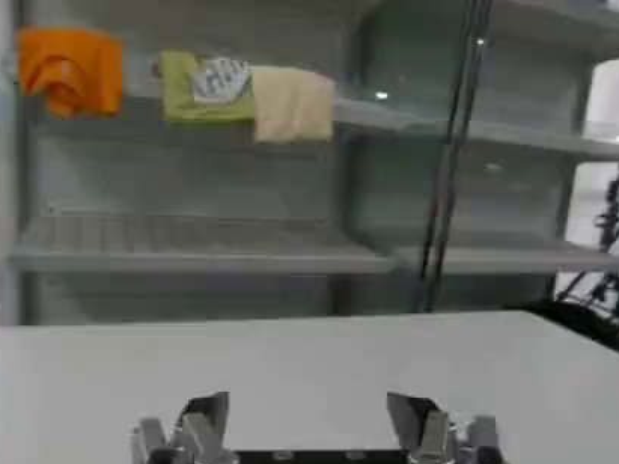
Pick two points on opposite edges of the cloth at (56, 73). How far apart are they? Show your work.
Real span ≈ 17.9 cm
Opposite edges: (20, 73), (121, 73)
Span in pixels = 121 − 20 = 101 px
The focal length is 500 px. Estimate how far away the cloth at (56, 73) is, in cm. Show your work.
Depth = focal length × real span ÷ span in pixels = 500 × 17.9 ÷ 101 = 88.6 cm
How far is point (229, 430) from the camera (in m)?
0.387
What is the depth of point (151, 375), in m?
0.454
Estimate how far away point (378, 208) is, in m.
1.414
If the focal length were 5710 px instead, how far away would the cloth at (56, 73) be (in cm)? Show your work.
Depth = focal length × real span ÷ span in pixels = 5710 × 17.9 ÷ 101 = 1012.0 cm
